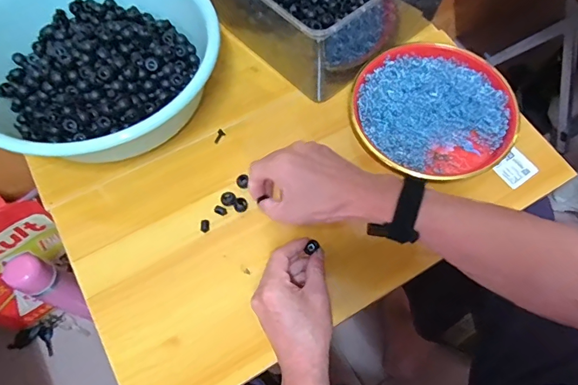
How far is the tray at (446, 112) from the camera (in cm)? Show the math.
Opposite edges: (351, 112), (519, 112)
Real size ≈ 22.8 cm
Size in pixels = 519 - 351 = 168 px
Focal length ≈ 430 px
Distance = focal length × real size / size in pixels = 430 × 22.8 / 168 = 58.4 cm
